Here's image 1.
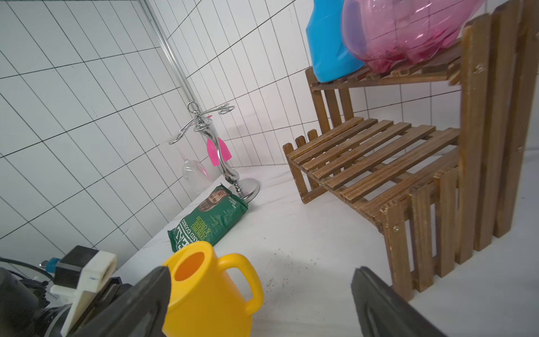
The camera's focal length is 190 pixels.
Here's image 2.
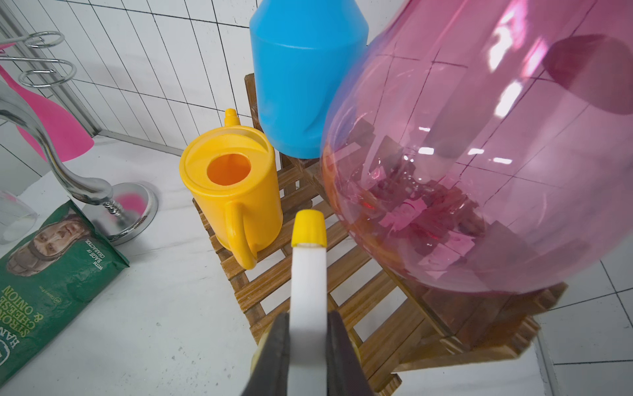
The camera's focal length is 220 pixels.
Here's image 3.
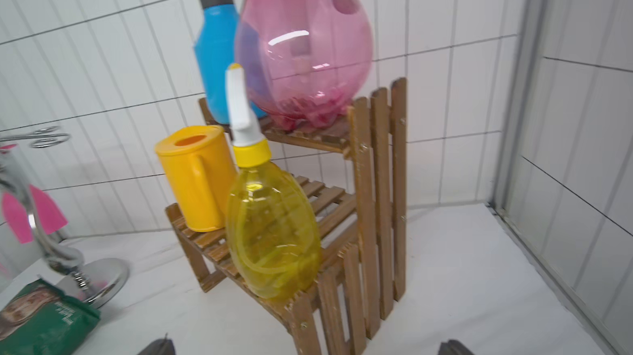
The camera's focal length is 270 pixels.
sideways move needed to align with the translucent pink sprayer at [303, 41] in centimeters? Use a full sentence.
The arm's lateral step to align the jaws with the translucent pink sprayer at [303, 41] is 0.5 cm to the left.

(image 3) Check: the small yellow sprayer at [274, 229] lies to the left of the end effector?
yes

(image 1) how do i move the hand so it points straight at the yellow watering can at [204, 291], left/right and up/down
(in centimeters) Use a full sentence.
Depth aside, aligning with the yellow watering can at [204, 291] needs a move of 6.5 cm to the left and 12.1 cm down.

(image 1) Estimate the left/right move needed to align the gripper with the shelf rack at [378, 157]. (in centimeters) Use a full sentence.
Centering the tool tip on the shelf rack at [378, 157] calls for a sideways translation of 19.4 cm to the right.

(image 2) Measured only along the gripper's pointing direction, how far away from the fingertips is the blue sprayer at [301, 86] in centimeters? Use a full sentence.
The along-axis distance from the fingertips to the blue sprayer at [301, 86] works out to 11.7 cm.

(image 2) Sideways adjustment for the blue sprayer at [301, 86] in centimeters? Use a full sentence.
The lateral shift required before the jaws line up with the blue sprayer at [301, 86] is 0.6 cm to the left.

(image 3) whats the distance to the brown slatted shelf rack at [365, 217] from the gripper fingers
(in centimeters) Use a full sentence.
The distance separating the brown slatted shelf rack at [365, 217] from the fingertips is 20.4 cm.

